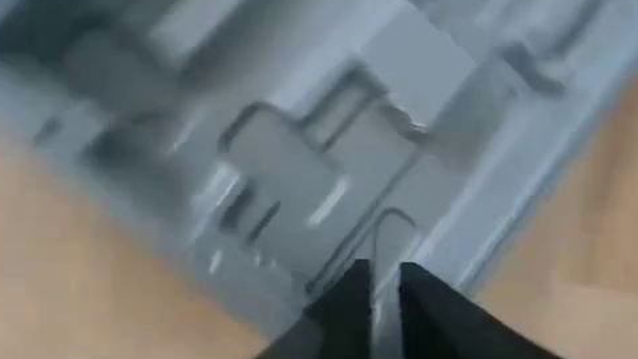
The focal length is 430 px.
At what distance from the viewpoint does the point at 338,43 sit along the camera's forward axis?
0.389 ft

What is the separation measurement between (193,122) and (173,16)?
26 millimetres

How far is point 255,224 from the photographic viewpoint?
0.113 m

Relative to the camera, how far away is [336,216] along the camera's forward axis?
0.119m

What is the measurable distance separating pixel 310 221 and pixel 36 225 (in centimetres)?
6.7

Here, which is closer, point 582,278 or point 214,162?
point 214,162

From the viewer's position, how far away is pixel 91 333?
0.110 metres

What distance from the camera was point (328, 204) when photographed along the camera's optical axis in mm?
118

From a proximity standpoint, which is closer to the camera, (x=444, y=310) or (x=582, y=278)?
(x=444, y=310)

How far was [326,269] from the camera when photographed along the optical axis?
4.59 inches

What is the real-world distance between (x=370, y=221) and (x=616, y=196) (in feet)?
0.304

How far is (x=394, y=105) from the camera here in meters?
0.121

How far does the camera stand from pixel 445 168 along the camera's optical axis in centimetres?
12.5

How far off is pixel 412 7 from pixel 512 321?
0.103 m

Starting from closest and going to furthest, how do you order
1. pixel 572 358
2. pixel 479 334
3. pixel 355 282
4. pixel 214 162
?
pixel 479 334 < pixel 355 282 < pixel 214 162 < pixel 572 358

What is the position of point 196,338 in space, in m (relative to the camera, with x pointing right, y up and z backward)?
(-0.033, -0.043, -0.115)

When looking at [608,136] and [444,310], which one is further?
[608,136]

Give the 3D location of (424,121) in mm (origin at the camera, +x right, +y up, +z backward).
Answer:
(31, 17, -123)

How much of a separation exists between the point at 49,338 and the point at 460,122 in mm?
123

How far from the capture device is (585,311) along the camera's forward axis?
141 mm

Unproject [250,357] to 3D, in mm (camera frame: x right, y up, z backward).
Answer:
(-19, -49, -118)

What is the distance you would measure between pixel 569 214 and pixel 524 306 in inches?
1.36

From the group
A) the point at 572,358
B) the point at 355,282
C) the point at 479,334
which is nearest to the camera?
the point at 479,334
